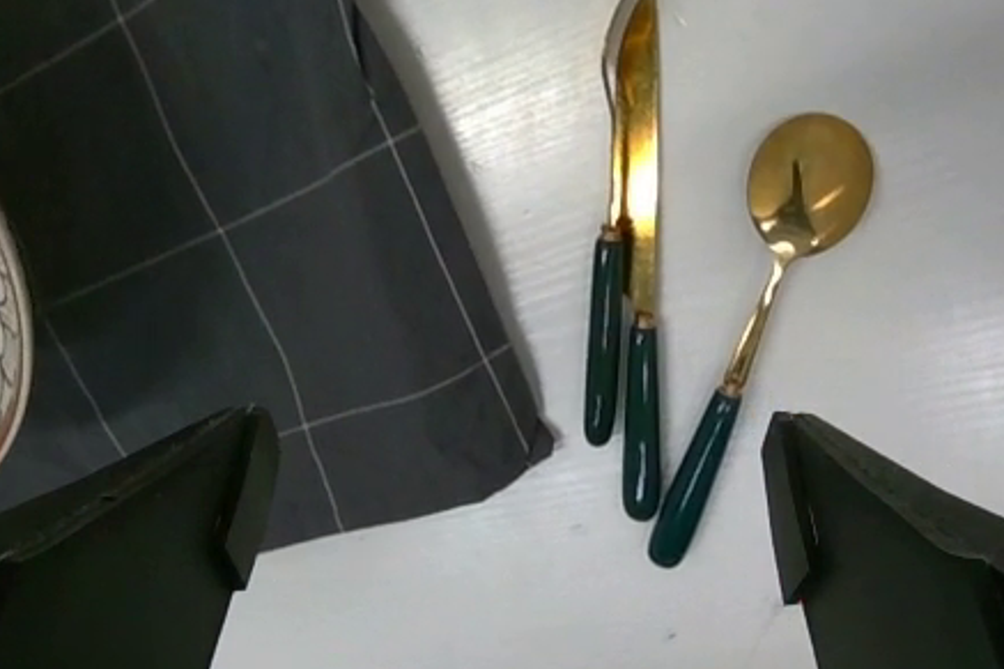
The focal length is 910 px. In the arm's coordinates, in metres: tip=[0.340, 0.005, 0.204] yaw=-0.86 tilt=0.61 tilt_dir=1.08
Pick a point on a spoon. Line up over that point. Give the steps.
Spoon: at (809, 185)
Spot straight below the gripper: (669, 214)
Error right in the image ≈ 0.048 m
Error up in the image ≈ 0.014 m
Image right, in the arm's axes = (cos(yaw), sin(yaw)) = (cos(-0.86), sin(-0.86)) = (0.652, -0.758)
Image up, in the arm's axes = (-sin(yaw), cos(yaw)) = (0.758, 0.652)
Move = error right * image right + error up * image up = 0.048 * (0.652, -0.758) + 0.014 * (0.758, 0.652) = (0.042, -0.027) m
Goal = tip + move = (0.340, 0.005) + (0.042, -0.027) = (0.382, -0.022) m
Length of the move = sqrt(0.042^2 + (-0.027)^2) = 0.050 m
Lined up already (within 0.02 m)? 0.050 >= 0.02, so no
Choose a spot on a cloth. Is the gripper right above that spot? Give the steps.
Cloth: at (141, 40)
Spot straight below the gripper: (669, 214)
Error right in the image ≈ -0.204 m
Error up in the image ≈ 0.060 m
Image right, in the arm's axes = (cos(yaw), sin(yaw)) = (cos(-0.86), sin(-0.86)) = (0.652, -0.758)
Image up, in the arm's axes = (-sin(yaw), cos(yaw)) = (0.758, 0.652)
Move = error right * image right + error up * image up = -0.204 * (0.652, -0.758) + 0.060 * (0.758, 0.652) = (-0.088, 0.194) m
Goal = tip + move = (0.340, 0.005) + (-0.088, 0.194) = (0.252, 0.199) m
Length of the move = sqrt((-0.088)^2 + 0.194^2) = 0.213 m
Lined up (within 0.02 m)? 0.213 >= 0.02, so no
